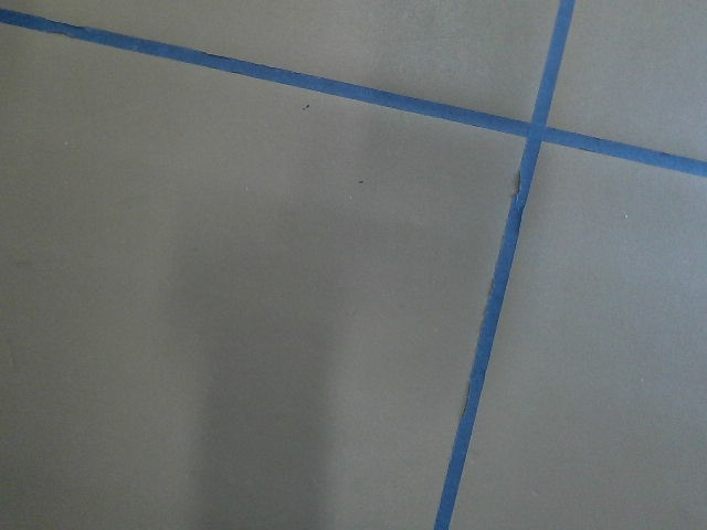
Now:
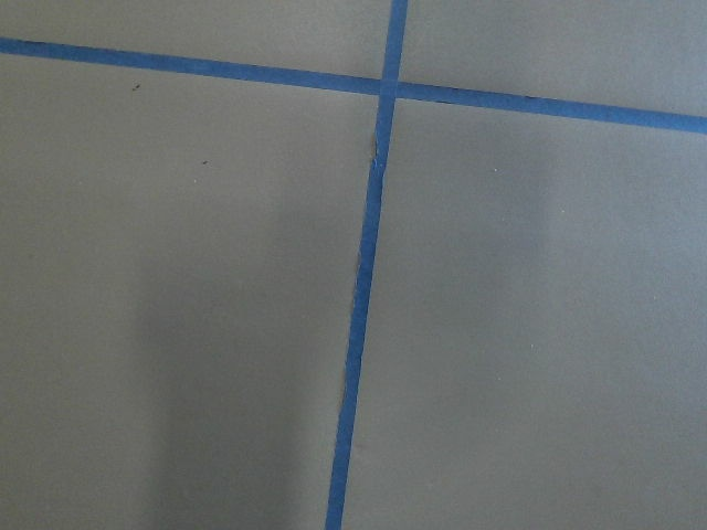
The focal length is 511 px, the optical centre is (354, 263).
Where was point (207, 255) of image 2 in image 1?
[354, 266]
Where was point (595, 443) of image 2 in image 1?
[689, 472]
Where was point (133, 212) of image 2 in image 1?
[292, 220]
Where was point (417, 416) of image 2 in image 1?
[529, 431]
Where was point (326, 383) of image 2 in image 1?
[450, 393]
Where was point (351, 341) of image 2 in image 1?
[477, 357]
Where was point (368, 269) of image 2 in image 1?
[499, 294]
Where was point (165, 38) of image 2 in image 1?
[337, 65]
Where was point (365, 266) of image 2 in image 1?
[497, 291]
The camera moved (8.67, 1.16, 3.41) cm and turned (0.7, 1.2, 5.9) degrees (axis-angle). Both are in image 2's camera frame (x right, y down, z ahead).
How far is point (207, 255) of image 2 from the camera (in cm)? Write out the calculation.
Same point in image 1: (354, 266)
Lens distortion: small
Corrected for the turn = (354, 266) rotated by (-0.7, -1.2, -5.9) degrees = (344, 273)
Shift in x = 344 - 207 = 137 px
Pixels from centre = 344 - 354 = -10 px
Depth = (focal length * move right - pixels from centre * move ahead) / shift = (511 * 8.67 - (-10) * 3.41) / 137 = (4430.37 - (-34.1)) / 137 = 4464.47 / 137 = 32.6 cm
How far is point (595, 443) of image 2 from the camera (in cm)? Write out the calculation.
Same point in image 1: (689, 472)
Lens distortion: small
Corrected for the turn = (689, 472) rotated by (-0.7, -1.2, -5.9) degrees = (695, 442)
Shift in x = 695 - 595 = 100 px
Pixels from centre = 695 - 354 = 341 px
Depth = (focal length * move right - pixels from centre * move ahead) / shift = (511 * 8.67 - 341 * 3.41) / 100 = (4430.37 - 1162.81) / 100 = 3267.56 / 100 = 32.7 cm
